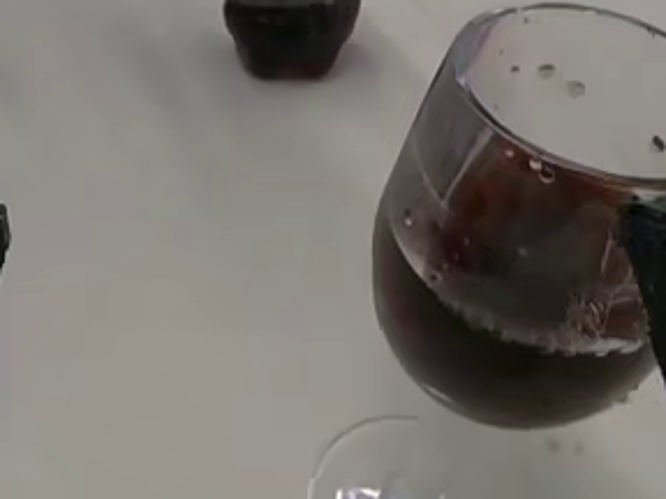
the surface at (292, 98) z distance from camera ... 44.1 centimetres
the surface at (345, 12) observed depth ... 43.3 centimetres
the surface at (546, 331) / the surface at (581, 100) distance ... 5.6 centimetres
distance between the surface at (292, 98) and the surface at (227, 109) ... 3.3 centimetres
